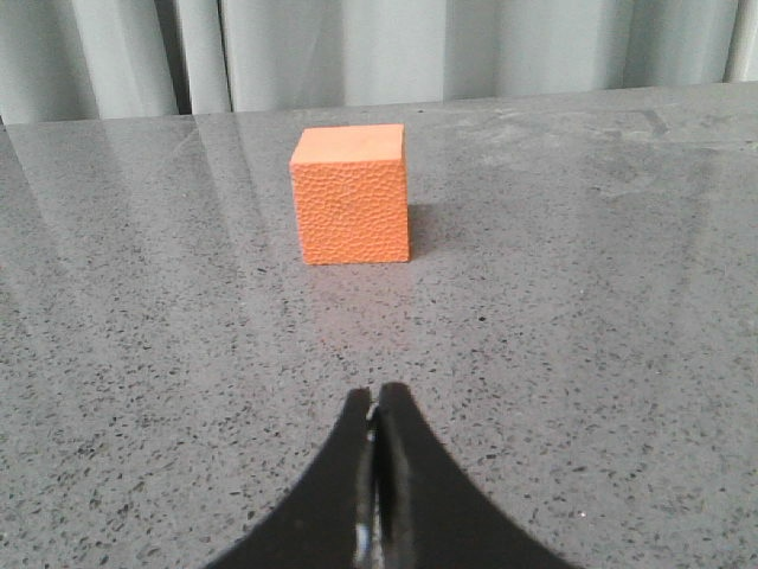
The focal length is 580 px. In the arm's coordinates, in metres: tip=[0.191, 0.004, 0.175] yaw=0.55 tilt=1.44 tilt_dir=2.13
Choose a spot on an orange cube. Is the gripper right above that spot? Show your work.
Orange cube: at (351, 193)
Going straight down, the gripper lands: below the picture
Error right in the picture ~ -0.018 m
Error up in the picture ~ 0.198 m
Picture right, in the arm's axes = (cos(yaw), sin(yaw)) = (cos(0.55), sin(0.55)) = (0.853, 0.523)
Picture up, in the arm's axes = (-sin(yaw), cos(yaw)) = (-0.523, 0.853)
Move = error right * picture right + error up * picture up = -0.018 * (0.853, 0.523) + 0.198 * (-0.523, 0.853) = (-0.119, 0.159) m
Target = tip + move = (0.191, 0.004) + (-0.119, 0.159) = (0.072, 0.163) m
Distance to move = sqrt((-0.119)**2 + 0.159**2) = 0.199 m
Lined up (within 0.02 m)? 0.199 >= 0.02, so no
